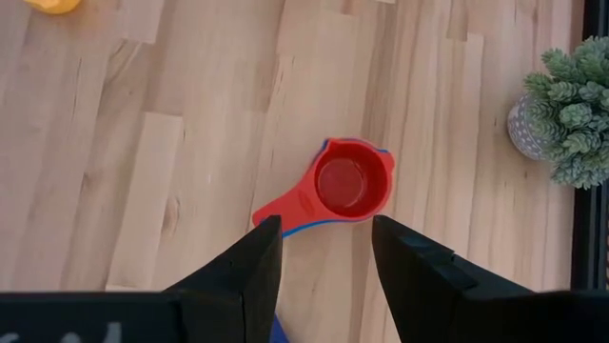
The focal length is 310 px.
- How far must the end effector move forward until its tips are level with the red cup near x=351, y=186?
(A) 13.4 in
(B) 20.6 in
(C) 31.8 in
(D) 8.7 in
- D
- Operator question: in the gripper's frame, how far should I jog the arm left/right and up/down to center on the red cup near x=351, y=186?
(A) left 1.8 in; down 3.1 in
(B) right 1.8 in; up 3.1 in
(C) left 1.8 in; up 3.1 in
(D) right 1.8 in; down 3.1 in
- D
